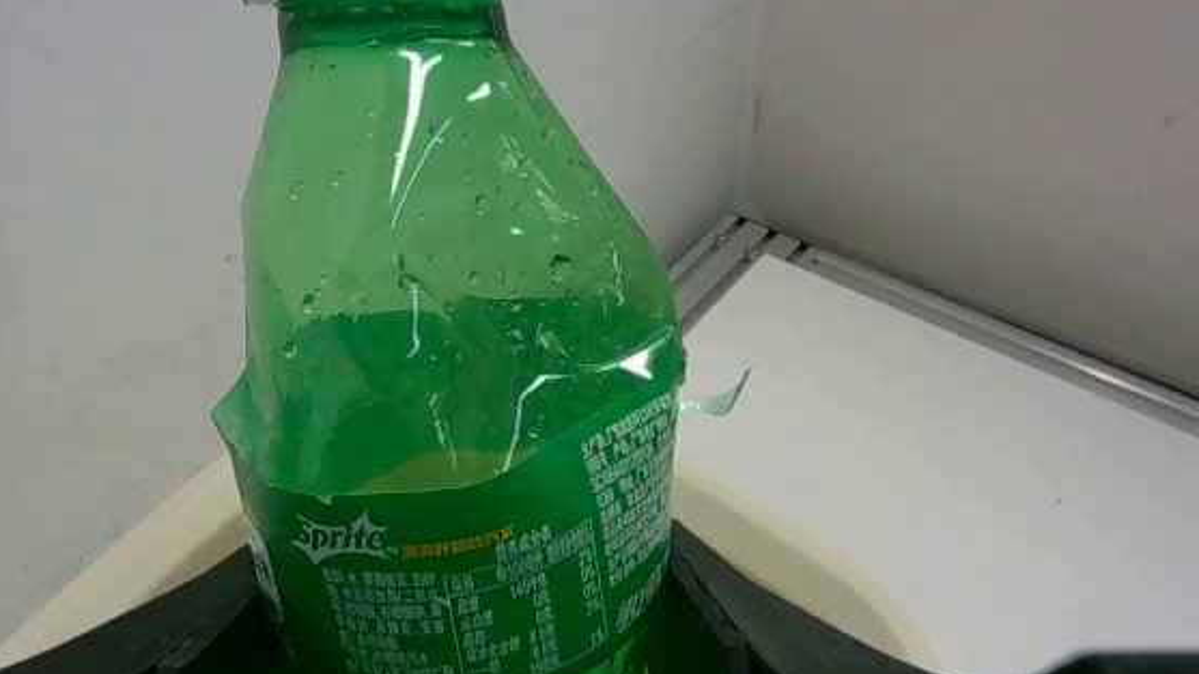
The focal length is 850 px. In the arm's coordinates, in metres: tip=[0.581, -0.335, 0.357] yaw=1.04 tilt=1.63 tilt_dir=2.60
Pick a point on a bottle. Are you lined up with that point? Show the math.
Bottle: pixel (448, 451)
Spot straight below the gripper: (480, 532)
Gap right in the picture ≈ 0.005 m (as if seen from straight overhead; perspective puts the point's pixel left of the landing spot)
Gap up in the picture ≈ -0.027 m (as if seen from straight overhead; perspective puts the point's pixel above the landing spot)
Picture right, in the arm's axes = (cos(yaw), sin(yaw)) = (cos(1.04), sin(1.04)) = (0.506, 0.862)
Picture up, in the arm's axes = (-sin(yaw), cos(yaw)) = (-0.862, 0.506)
Move = gap right * picture right + gap up * picture up = 0.005 * (0.506, 0.862) + (-0.027) * (-0.862, 0.506) = (0.026, -0.009) m
New position = tip + move = (0.581, -0.335) + (0.026, -0.009) = (0.607, -0.344) m
Distance to move = sqrt(0.026^2 + (-0.009)^2) = 0.028 m
Lined up (within 0.02 m)? 0.028 >= 0.02, so no
